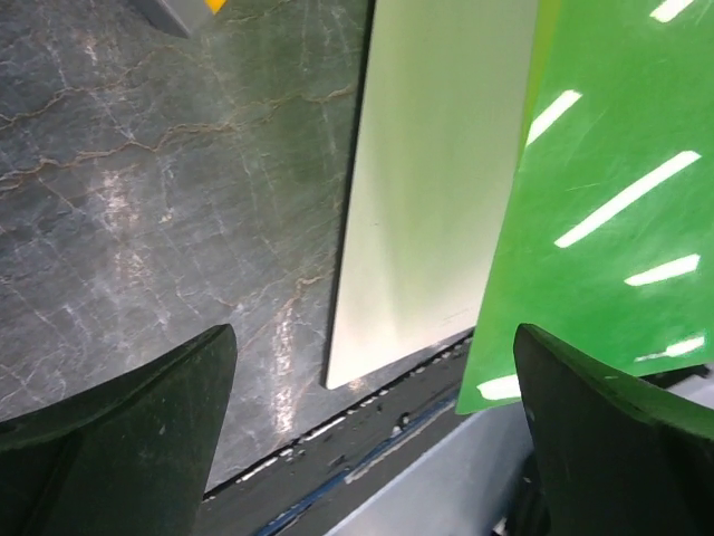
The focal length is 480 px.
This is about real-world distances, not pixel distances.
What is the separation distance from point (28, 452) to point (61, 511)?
0.012 m

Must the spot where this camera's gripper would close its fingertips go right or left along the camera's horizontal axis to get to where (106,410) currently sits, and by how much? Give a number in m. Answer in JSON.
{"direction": "left", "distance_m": 0.048}

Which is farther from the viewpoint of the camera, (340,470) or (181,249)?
(340,470)

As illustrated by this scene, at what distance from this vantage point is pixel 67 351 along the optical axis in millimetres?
177

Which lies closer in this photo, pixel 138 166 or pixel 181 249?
pixel 138 166

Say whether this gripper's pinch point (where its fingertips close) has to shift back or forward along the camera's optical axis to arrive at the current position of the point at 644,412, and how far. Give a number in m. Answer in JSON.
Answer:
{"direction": "back", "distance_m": 0.073}

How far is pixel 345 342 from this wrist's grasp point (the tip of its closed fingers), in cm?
14.1

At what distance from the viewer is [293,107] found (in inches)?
7.87

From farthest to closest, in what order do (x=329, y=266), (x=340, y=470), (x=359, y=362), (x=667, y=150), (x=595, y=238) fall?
(x=340, y=470) → (x=359, y=362) → (x=329, y=266) → (x=595, y=238) → (x=667, y=150)

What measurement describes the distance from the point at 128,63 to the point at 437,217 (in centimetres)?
19.3

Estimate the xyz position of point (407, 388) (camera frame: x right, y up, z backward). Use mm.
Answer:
(40, -94, -375)

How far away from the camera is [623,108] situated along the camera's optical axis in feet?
0.416

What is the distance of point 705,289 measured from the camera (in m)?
0.213

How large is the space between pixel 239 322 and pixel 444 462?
1.175ft

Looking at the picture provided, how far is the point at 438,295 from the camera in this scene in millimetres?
333

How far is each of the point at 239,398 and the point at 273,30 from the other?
172 millimetres

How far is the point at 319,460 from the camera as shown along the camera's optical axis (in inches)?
12.89

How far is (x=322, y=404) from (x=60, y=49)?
9.03 inches

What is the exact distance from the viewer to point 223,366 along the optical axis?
0.137 m

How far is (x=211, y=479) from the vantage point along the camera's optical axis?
0.853ft

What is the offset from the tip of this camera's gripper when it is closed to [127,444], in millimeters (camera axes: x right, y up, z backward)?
(-45, -12, 64)

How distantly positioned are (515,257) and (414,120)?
0.117 meters

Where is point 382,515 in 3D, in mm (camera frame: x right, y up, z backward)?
(23, -226, -438)

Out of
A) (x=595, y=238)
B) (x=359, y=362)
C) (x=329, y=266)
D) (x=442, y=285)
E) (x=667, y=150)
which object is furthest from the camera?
(x=442, y=285)

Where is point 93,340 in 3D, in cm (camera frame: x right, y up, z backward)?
(-9.7, -2.7, -18.2)

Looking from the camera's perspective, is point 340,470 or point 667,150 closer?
point 667,150

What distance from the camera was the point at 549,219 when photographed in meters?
0.152
